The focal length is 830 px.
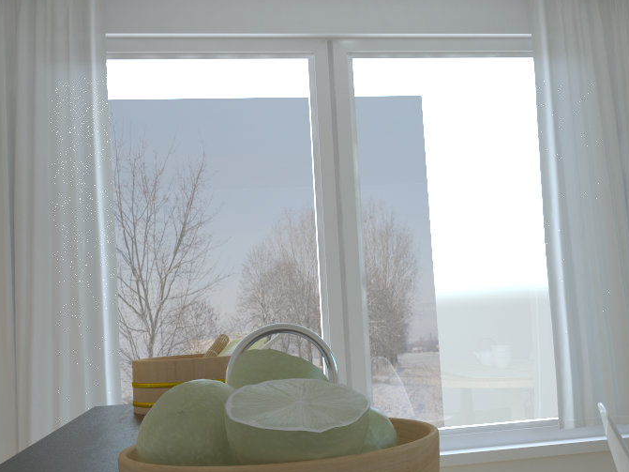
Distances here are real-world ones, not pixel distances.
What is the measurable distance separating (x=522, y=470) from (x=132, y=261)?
1968 millimetres

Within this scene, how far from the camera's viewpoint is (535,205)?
392 centimetres

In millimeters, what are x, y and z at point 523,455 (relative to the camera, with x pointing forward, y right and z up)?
(3639, 929, -976)

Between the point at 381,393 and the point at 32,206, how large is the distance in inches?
66.6

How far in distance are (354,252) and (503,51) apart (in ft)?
4.03

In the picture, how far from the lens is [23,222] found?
348 cm

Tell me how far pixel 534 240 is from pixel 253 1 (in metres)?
1.72

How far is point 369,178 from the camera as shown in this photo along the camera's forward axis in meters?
3.85

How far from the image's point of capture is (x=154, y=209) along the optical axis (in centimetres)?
373

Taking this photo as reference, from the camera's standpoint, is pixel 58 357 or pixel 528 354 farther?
pixel 528 354

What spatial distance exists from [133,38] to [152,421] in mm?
3466

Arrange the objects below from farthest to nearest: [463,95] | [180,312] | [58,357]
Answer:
[463,95] → [180,312] → [58,357]

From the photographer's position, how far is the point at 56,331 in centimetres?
344

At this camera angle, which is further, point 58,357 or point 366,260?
point 366,260

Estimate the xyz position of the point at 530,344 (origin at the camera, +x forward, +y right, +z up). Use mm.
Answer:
(3840, 1013, -511)

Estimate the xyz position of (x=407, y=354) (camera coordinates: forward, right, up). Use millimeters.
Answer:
(3778, 425, -540)

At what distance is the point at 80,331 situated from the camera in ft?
11.3

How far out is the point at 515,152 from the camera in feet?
12.9

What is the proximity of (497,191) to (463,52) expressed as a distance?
2.27ft

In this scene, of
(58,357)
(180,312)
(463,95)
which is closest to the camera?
(58,357)

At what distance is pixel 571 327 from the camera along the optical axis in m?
3.68

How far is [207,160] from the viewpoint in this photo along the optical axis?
12.4 feet
